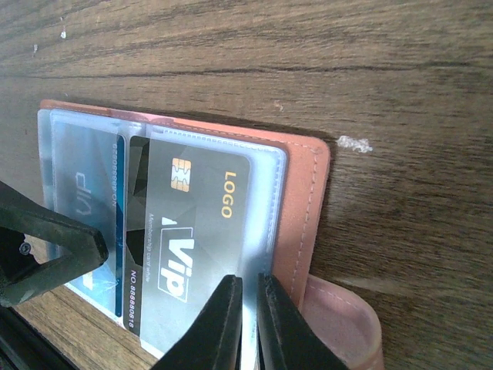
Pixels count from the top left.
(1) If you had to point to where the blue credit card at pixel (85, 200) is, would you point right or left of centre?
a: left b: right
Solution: a
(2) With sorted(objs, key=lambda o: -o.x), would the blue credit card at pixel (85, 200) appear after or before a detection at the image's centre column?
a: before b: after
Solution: b
